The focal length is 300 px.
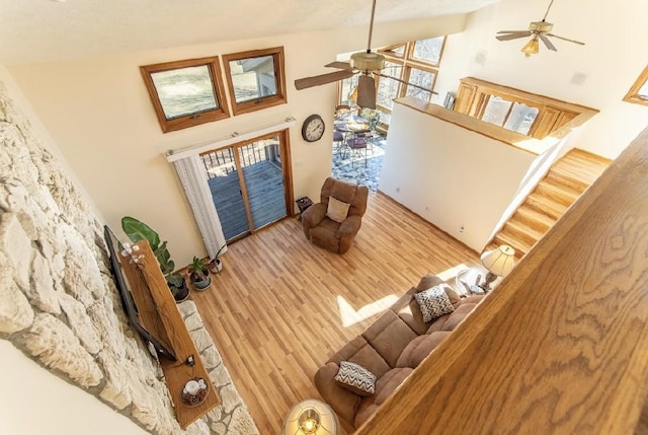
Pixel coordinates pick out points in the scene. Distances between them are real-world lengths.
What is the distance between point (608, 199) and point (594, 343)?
45 centimetres

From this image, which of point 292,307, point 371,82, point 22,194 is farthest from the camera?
point 292,307

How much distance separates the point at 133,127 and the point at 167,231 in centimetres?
151

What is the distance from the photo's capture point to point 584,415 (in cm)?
40

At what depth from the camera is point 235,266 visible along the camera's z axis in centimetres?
478

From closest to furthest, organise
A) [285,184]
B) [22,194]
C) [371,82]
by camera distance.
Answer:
[22,194] → [371,82] → [285,184]

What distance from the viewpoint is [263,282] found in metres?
4.55

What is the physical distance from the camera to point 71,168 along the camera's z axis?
306 centimetres

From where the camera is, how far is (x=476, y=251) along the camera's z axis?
5.00m

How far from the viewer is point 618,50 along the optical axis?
456 centimetres

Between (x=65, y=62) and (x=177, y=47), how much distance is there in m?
0.99

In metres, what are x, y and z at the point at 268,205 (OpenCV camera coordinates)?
(-1.06, -0.23, 5.69)

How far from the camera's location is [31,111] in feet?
8.54

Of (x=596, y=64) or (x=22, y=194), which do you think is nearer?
(x=22, y=194)

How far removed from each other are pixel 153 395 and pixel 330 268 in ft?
10.6

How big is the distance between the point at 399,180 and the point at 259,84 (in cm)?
311

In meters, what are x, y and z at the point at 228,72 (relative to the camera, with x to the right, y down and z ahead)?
(-1.17, -1.77, 3.62)

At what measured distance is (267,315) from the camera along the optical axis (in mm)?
4109

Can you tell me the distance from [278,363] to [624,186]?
144 inches

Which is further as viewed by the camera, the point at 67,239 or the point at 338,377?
the point at 338,377

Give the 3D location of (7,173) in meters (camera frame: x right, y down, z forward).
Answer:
(-1.24, -0.17, 1.16)

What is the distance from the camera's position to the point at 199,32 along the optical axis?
2803mm

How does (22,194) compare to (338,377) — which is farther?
(338,377)
